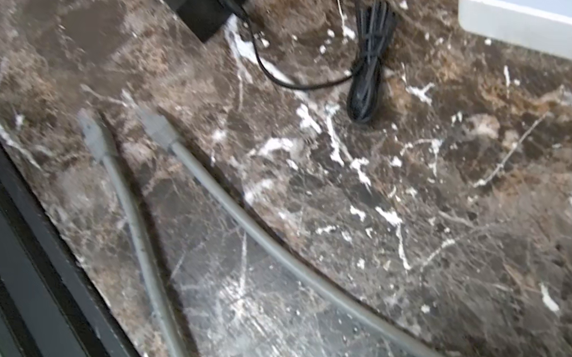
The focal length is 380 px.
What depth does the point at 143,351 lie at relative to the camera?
0.20 meters

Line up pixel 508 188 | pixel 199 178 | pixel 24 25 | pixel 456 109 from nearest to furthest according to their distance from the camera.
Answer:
pixel 508 188
pixel 456 109
pixel 199 178
pixel 24 25

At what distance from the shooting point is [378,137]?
7.28 inches

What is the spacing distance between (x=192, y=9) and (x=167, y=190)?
10.1 centimetres

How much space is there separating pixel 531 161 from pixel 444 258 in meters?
0.06

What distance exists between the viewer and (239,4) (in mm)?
249

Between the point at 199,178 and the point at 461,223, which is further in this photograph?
the point at 199,178

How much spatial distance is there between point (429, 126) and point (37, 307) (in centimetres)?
23.5

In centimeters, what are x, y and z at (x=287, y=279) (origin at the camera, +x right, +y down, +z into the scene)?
(0.2, 4.6, 18.3)

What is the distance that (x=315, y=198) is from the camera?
0.621 feet

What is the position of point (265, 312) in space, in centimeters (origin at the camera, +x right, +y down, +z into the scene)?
(-0.8, 6.0, 18.3)

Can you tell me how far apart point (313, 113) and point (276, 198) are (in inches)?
1.86

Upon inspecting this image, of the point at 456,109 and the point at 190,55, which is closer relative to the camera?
the point at 456,109

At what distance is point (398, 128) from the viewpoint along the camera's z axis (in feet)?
0.60

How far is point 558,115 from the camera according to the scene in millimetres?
151

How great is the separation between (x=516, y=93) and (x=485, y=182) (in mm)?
45

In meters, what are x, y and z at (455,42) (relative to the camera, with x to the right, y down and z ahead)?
(0.088, -0.066, 0.182)

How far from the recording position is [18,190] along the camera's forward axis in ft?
0.91

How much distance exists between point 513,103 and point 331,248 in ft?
0.35

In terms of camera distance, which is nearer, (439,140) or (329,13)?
(439,140)

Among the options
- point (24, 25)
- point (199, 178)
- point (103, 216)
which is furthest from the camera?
point (24, 25)

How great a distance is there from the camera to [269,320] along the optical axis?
0.18m

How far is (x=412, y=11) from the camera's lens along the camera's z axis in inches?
7.82
